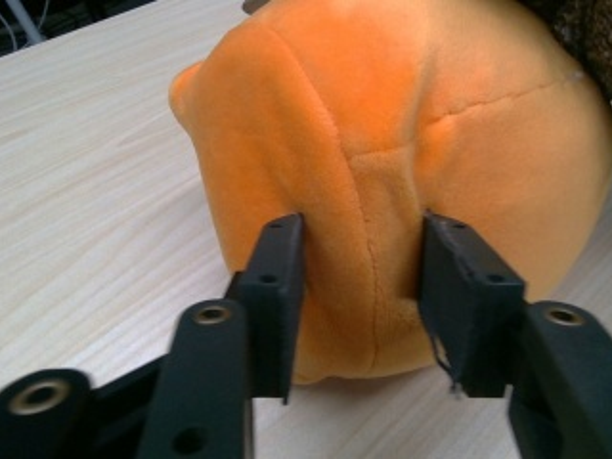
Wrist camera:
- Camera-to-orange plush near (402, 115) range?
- 0.106 metres.
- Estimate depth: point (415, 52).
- That's 0.106 metres.
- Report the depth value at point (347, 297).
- It's about 0.101 metres away.
